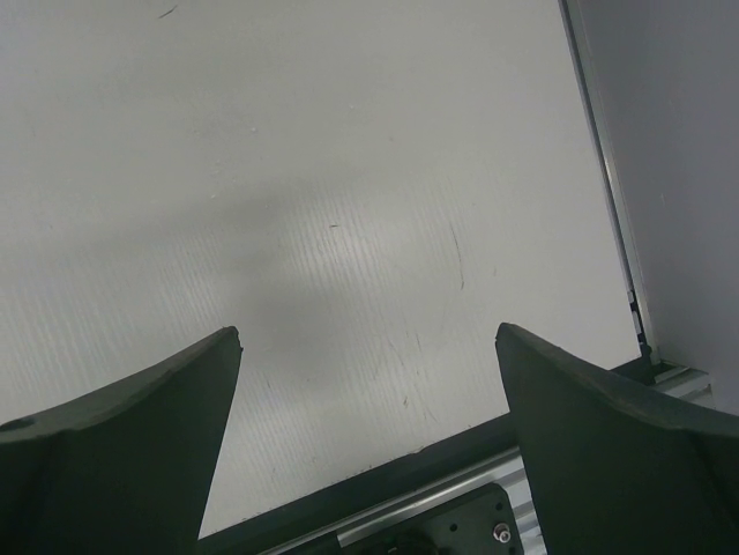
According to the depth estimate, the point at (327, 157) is 316 mm from the camera.
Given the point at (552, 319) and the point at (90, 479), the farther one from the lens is the point at (552, 319).
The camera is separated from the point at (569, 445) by 96 mm.
